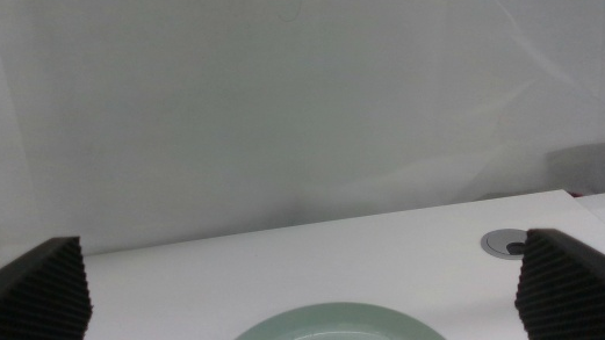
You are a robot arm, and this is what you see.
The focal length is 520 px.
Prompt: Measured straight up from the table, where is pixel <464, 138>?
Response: 0.071 m

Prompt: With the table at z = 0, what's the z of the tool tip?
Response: 0.217 m

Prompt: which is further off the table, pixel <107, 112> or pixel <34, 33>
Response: pixel <34, 33>

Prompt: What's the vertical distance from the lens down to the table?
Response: 0.281 m

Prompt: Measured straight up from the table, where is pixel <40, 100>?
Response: 0.185 m

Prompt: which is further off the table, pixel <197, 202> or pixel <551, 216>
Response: pixel <197, 202>

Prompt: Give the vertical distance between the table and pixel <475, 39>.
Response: 0.189 m

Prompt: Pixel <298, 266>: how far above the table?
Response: 0.000 m

